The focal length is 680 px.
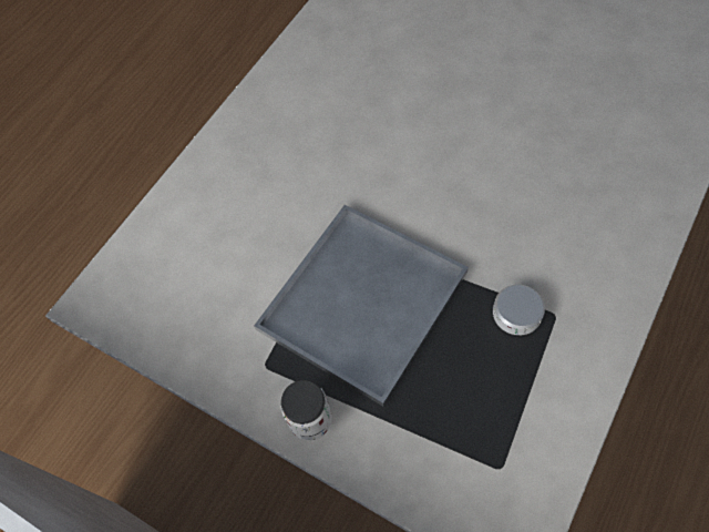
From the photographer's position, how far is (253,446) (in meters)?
1.928

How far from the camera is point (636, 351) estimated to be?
116.3 centimetres

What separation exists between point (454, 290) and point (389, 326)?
0.135m

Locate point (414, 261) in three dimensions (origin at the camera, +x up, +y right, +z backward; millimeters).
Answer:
(9, 112, -1265)

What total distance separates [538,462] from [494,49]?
89.6 centimetres

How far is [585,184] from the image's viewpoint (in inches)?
52.30

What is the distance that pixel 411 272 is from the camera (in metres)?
1.255

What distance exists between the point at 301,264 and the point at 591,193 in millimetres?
573

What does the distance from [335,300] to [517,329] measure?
32.5cm

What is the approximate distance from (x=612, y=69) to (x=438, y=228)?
55.0cm

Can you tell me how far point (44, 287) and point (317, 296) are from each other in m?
1.340

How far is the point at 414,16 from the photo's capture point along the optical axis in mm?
1571

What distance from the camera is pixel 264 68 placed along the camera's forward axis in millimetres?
1521

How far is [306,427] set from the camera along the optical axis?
104.9 cm

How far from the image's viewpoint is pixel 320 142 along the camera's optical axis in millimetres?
1414

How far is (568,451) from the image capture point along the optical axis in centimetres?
109.2

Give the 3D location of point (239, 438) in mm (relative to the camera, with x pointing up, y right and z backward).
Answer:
(-488, -324, -1941)

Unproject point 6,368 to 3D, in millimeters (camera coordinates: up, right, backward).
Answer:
(-311, -1056, -2084)
